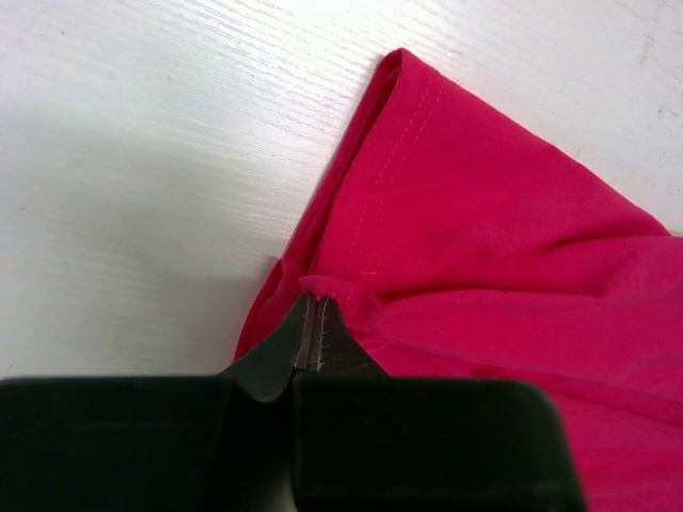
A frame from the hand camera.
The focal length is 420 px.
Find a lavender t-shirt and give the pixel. no lavender t-shirt visible
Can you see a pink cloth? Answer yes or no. yes
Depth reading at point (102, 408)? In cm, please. 3
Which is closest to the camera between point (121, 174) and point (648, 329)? point (121, 174)
